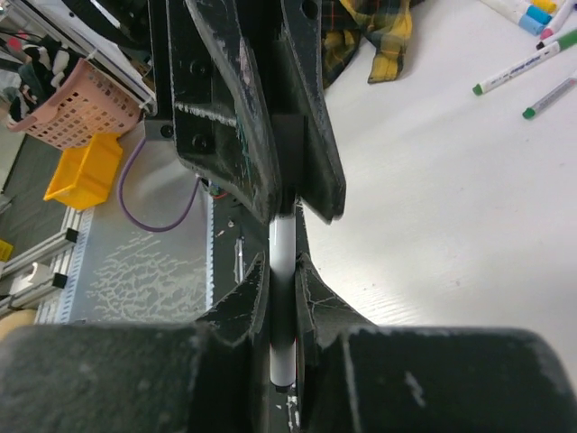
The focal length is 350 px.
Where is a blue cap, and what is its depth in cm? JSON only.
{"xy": [527, 23], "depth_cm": 41.8}
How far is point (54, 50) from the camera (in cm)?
73.7
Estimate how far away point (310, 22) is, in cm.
12.6
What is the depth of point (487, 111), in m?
0.406
